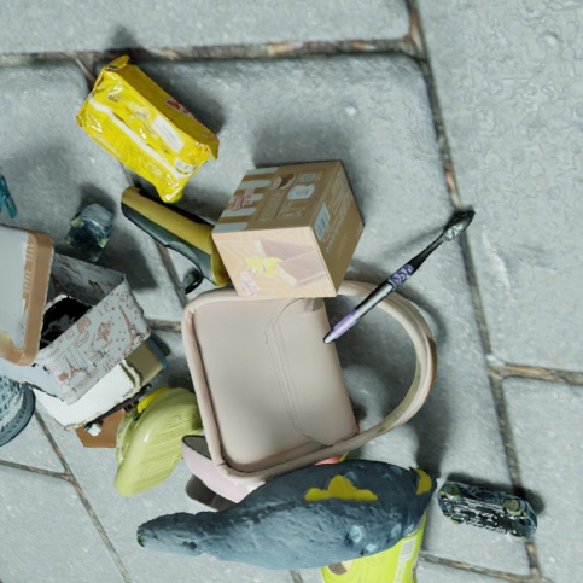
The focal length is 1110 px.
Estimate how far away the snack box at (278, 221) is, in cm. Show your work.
Endpoints: (211, 231), (363, 231)
Actual size ≈ 13.1 cm
Size in pixels = 363 - 211 = 152 px
Distance = focal length × actual size / size in pixels = 1110 × 13.1 / 152 = 95.7 cm
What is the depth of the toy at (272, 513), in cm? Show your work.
Endpoints: (141, 545), (430, 477)
Actual size ≈ 27.9 cm
Size in pixels = √((430 - 141)² + (545 - 477)²) = 297 px
Distance = focal length × actual size / size in pixels = 1110 × 27.9 / 297 = 104.3 cm
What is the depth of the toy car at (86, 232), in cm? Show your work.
Endpoints: (99, 204), (80, 258)
Actual size ≈ 6.0 cm
Size in pixels = √((99 - 80)² + (258 - 204)²) = 57 px
Distance = focal length × actual size / size in pixels = 1110 × 6.0 / 57 = 116.8 cm
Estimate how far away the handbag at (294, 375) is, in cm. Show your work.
Endpoints: (187, 364), (437, 364)
Actual size ≈ 23.7 cm
Size in pixels = 437 - 187 = 250 px
Distance = focal length × actual size / size in pixels = 1110 × 23.7 / 250 = 105.2 cm
